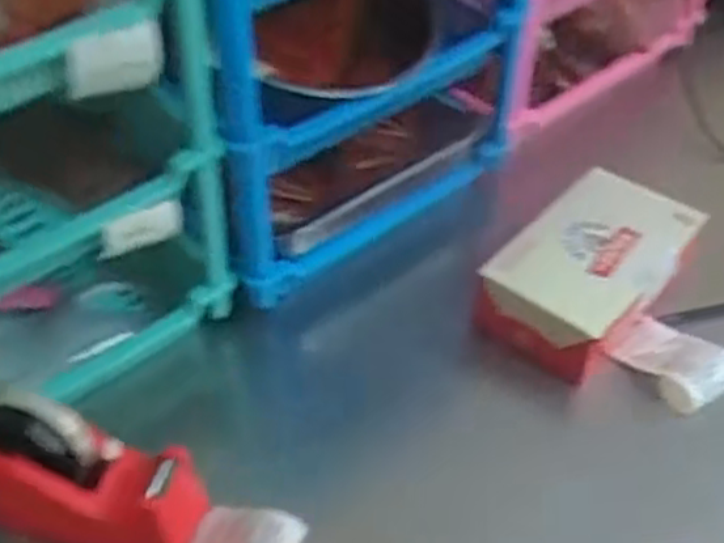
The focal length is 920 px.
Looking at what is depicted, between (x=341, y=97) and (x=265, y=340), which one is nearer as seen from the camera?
(x=341, y=97)

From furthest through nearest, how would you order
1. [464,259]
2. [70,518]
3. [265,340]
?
1. [464,259]
2. [265,340]
3. [70,518]

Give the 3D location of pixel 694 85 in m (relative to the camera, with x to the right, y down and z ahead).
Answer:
(0.346, -0.193, 0.990)

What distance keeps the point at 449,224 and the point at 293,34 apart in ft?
0.737

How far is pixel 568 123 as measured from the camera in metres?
0.929

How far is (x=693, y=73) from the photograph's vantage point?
98.0cm

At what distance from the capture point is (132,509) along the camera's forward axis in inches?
23.45

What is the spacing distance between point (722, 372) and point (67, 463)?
48.8 centimetres

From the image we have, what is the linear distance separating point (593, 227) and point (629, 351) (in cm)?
10.5

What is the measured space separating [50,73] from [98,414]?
0.307 m

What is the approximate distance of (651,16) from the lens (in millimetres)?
971

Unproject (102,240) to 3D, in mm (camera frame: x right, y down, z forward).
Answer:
(-176, -21, 621)

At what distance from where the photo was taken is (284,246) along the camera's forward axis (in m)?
0.756

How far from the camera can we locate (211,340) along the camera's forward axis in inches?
29.92

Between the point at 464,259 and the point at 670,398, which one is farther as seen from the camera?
the point at 464,259

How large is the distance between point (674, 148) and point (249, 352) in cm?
53.1

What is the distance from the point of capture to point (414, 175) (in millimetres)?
782

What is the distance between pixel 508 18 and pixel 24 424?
18.96 inches

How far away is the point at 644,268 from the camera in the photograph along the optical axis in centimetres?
76.2

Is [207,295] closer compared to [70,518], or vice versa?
[70,518]

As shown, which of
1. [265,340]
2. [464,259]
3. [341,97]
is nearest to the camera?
[341,97]

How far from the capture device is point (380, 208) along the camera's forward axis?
0.778 m

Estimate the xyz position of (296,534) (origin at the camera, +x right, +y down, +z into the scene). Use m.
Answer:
(-0.044, 0.178, 0.614)
